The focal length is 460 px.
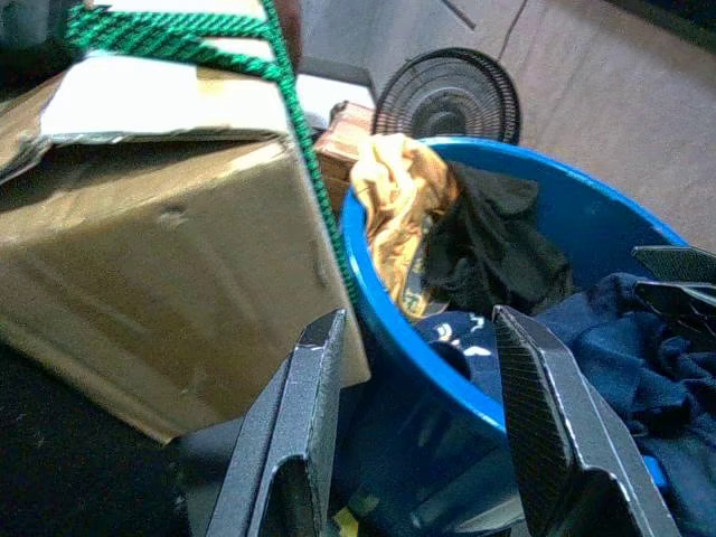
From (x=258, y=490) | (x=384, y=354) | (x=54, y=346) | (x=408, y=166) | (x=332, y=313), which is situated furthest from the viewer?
(x=408, y=166)

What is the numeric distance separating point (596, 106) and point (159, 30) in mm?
815

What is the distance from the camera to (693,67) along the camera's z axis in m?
0.632

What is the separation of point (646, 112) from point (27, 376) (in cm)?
82.0

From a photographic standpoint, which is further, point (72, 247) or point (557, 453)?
point (72, 247)

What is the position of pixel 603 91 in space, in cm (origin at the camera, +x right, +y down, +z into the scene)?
(40.9, -30.2, 77.6)

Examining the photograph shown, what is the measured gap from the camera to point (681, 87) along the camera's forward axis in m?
0.646

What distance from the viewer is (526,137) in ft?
3.091

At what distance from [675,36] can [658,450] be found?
67.5 centimetres

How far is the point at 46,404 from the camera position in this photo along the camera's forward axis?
174 millimetres

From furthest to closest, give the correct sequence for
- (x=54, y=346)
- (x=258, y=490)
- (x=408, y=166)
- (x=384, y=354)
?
(x=408, y=166) > (x=384, y=354) > (x=54, y=346) > (x=258, y=490)

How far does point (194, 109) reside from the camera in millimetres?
137

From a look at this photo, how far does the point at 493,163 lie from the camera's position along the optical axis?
17.32 inches

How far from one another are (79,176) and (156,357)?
0.084 m

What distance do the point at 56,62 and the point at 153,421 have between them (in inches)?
6.58

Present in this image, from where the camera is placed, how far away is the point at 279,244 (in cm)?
15.9

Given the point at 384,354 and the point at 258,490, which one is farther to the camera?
the point at 384,354

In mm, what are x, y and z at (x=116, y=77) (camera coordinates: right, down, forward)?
(-78, -59, 141)

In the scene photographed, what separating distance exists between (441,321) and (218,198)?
0.257 meters

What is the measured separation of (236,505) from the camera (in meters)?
0.063

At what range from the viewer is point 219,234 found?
0.147m

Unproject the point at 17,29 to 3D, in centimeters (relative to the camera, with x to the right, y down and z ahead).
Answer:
(-10.9, -7.4, 14.1)

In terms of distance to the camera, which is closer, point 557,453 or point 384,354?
point 557,453
